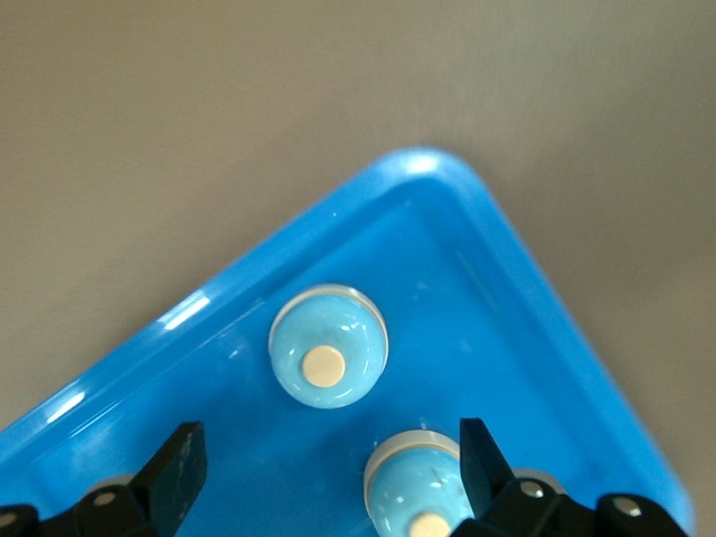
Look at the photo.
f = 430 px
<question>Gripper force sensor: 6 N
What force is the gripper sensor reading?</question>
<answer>The gripper force sensor reads 6 N.</answer>
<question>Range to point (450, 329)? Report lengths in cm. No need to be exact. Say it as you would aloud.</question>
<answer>Twenty-four centimetres.</answer>
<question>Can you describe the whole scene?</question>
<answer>A glossy blue tray with rounded corners rests on a plain beige-brown surface. Two round, light blue objects with cream centres and pale rims sit on it. The black fingers of a gripper reach in from the bottom, and one partly covers the lower object.</answer>
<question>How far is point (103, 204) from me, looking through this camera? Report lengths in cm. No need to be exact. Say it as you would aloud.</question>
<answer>Twenty-four centimetres.</answer>
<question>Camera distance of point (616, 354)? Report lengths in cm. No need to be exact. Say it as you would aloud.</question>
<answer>Twenty-five centimetres.</answer>
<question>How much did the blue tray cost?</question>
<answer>Can't tell from the photo.</answer>
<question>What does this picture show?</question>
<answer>It shows two round light blue objects with cream centres on a shiny blue tray, with black gripper fingers at the bottom edge.</answer>
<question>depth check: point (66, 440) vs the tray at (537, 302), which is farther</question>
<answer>Point (66, 440).</answer>
